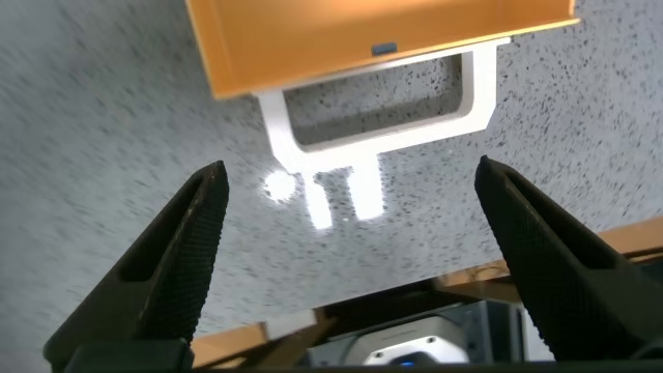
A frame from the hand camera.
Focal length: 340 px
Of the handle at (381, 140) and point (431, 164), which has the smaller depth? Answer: Closer: the handle at (381, 140)
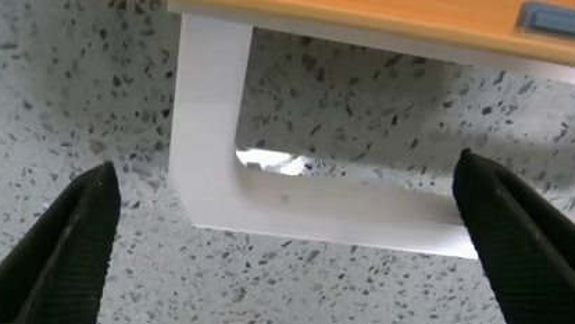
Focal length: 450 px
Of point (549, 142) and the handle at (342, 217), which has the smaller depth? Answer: Closer: the handle at (342, 217)
